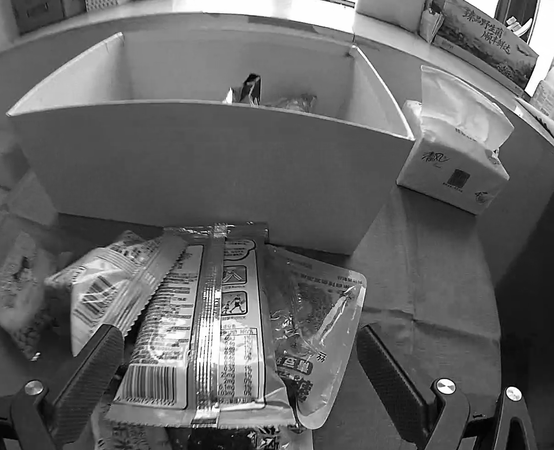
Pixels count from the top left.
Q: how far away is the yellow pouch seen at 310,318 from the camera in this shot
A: 17.8 cm
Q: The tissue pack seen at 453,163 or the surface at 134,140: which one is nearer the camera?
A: the surface at 134,140
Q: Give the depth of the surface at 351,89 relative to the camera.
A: 28.5 cm
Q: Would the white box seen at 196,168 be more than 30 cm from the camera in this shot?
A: no
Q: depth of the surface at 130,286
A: 12.8 cm
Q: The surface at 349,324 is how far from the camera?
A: 18.2 cm
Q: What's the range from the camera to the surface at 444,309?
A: 21.6 cm
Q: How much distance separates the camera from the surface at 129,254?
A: 13.9 cm
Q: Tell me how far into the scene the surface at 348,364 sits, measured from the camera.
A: 17.8 cm
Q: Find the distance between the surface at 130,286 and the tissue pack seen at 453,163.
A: 31.9 cm
